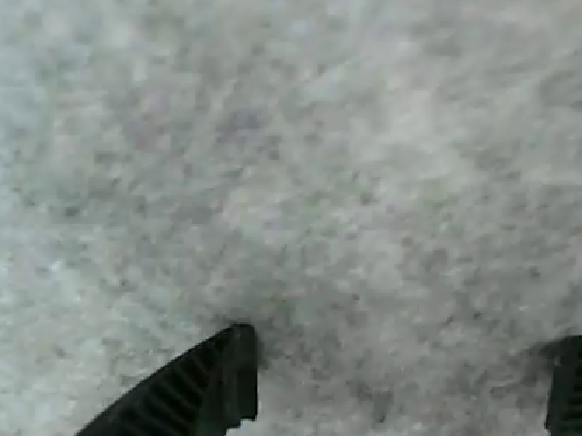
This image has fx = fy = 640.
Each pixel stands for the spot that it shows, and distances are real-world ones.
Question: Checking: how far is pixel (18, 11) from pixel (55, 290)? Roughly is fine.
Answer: About 5 cm.

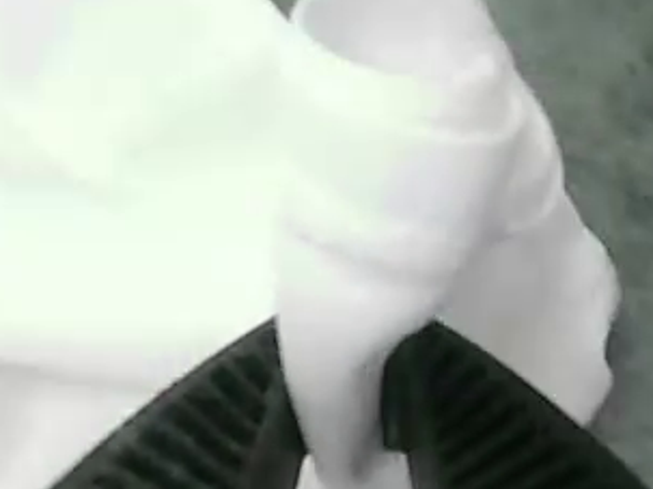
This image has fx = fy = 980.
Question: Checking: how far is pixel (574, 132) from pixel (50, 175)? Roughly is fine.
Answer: About 8 cm.

